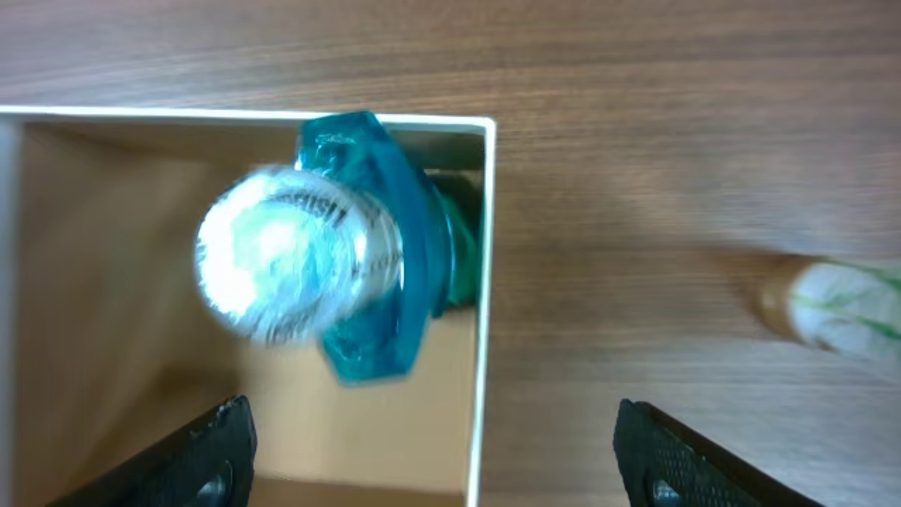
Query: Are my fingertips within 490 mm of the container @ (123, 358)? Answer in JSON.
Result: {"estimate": true}
